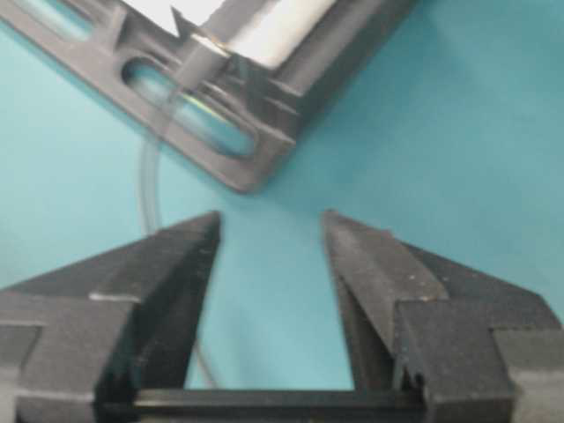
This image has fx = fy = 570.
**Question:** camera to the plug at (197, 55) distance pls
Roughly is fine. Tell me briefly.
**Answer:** It's 20 centimeters away.

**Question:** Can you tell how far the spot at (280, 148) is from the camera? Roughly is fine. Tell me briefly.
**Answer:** About 25 centimeters.

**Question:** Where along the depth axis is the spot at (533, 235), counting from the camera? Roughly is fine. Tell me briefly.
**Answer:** Roughly 25 centimeters from the viewpoint.

